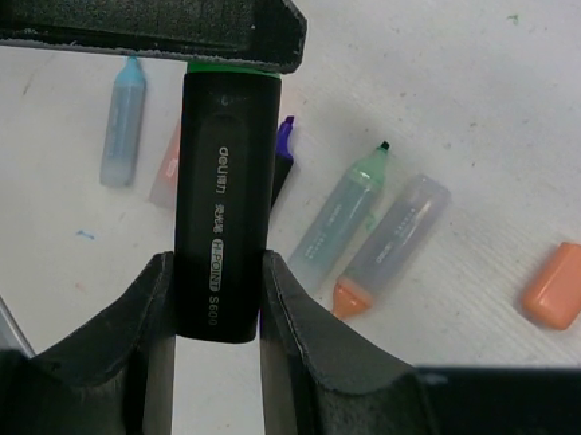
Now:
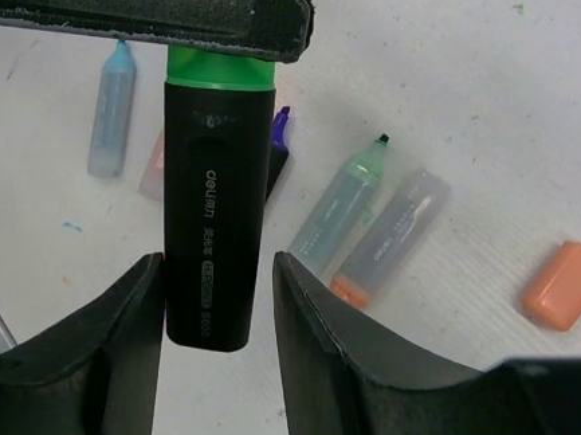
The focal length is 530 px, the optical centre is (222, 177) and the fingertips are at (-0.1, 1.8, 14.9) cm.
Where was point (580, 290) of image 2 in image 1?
[577, 290]
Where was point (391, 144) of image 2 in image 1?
[392, 151]
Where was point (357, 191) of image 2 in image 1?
[360, 197]
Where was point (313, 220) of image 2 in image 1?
[317, 226]
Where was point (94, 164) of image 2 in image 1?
[106, 174]
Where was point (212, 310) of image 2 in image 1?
[220, 294]
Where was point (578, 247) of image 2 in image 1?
[576, 248]
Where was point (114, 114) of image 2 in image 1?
[125, 126]
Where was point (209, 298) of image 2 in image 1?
[218, 280]
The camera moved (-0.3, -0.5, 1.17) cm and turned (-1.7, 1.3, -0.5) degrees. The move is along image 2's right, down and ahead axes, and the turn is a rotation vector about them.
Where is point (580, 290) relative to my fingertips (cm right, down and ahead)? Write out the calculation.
In image 1: (577, 290)
Lens distortion: small
With the camera's turn undone = (577, 290) rotated by (1.7, -1.3, 0.5) degrees = (557, 275)
Disparity in x = 557 - 580 = -23 px
Pixels from centre = 557 - 222 = 335 px
Depth = (focal length * move right - pixels from centre * move ahead) / disparity = (530 * (-0.3) - 335 * 1.17) / (-23) = (-159 - 391.95) / (-23) = -550.95 / (-23) = 24.0 cm
Right of the camera: about 16.4 cm
Down from the camera: about 5.2 cm
From the fingertips = (right, down, depth) - fingertips = (16.4, 5.2, 24.0) - (-0.1, 1.8, 14.9) = (16.5, 3.4, 9.1) cm
If I closed now, would that point be between the fingertips? no
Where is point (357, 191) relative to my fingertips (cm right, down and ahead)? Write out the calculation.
In image 1: (360, 197)
Lens distortion: small
With the camera's turn undone = (360, 197) rotated by (1.7, -1.3, 0.5) degrees = (347, 182)
Disparity in x = 347 - 357 = -10 px
Pixels from centre = 347 - 222 = 125 px
Depth = (focal length * move right - pixels from centre * move ahead) / disparity = (530 * (-0.3) - 125 * 1.17) / (-10) = (-159 - 146.25) / (-10) = -305.25 / (-10) = 30.5 cm
Right of the camera = (x - centre x) * depth / focal length = (357 - 222) * 30.5 / 530 = 7.8 cm
Down from the camera = (y - centre y) * depth / focal length = (191 - 177) * 30.5 / 530 = 0.8 cm
From the fingertips = (right, down, depth) - fingertips = (7.8, 0.8, 30.5) - (-0.1, 1.8, 14.9) = (7.9, -1.0, 15.6) cm
If I closed now, would that point be between the fingertips? no
